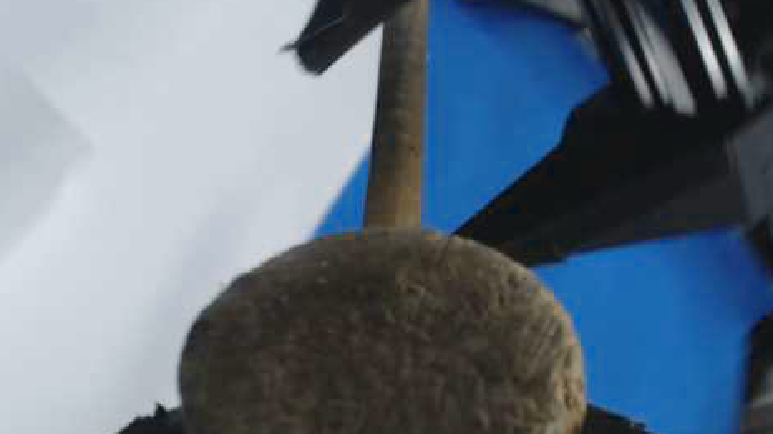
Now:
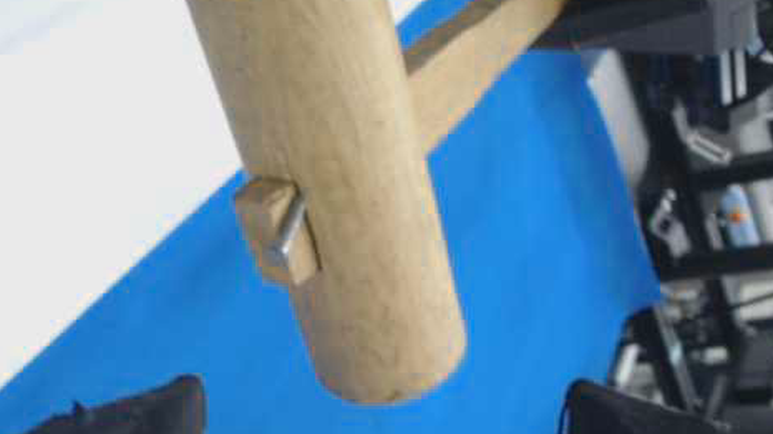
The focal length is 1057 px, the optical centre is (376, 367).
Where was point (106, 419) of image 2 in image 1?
on the gripper
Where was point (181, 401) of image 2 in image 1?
on the gripper
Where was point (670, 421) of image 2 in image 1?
on the gripper
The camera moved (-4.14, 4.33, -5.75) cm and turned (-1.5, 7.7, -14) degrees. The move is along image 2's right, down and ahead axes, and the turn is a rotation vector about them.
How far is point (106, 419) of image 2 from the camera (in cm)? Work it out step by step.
Match in image 1: it moves with the camera, so can't triangulate
Depth ≈ 13.8 cm
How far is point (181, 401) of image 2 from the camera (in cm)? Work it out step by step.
Match in image 1: it moves with the camera, so can't triangulate
Depth ≈ 15.3 cm
